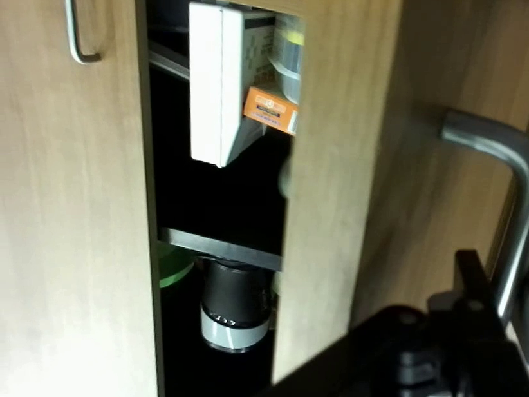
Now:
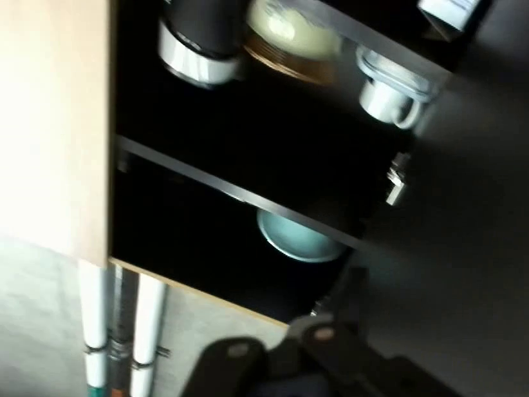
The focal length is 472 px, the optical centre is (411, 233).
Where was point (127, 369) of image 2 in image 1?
out of view
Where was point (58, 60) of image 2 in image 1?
[119, 357]
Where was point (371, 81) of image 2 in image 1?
hidden
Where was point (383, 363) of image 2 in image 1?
on the gripper
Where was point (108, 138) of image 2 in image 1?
out of view
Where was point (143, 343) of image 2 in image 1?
out of view
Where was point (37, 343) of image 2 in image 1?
out of view
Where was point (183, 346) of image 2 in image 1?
out of view
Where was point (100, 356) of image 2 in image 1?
out of view
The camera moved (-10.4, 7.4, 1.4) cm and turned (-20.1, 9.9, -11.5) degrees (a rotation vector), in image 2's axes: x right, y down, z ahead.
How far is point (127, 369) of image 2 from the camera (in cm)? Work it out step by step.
Match in image 1: out of view, so can't triangulate
Depth ≈ 278.0 cm
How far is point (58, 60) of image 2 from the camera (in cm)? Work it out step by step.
Match in image 1: (119, 357)
Lens distortion: small
With the camera's turn undone = (119, 357) rotated by (20.1, -9.9, 11.5) degrees = (-10, 117)
Shift in x = -10 − 58 = -68 px
Pixels from centre = -10 − 411 = -421 px
Depth = (focal length × move right − pixels from centre × move ahead) / shift = (472 × (-10.4) − (-421) × 1.4) / (-68) = (-4908.8 − (-589.4)) / (-68) = -4319.4 / (-68) = 63.5 cm
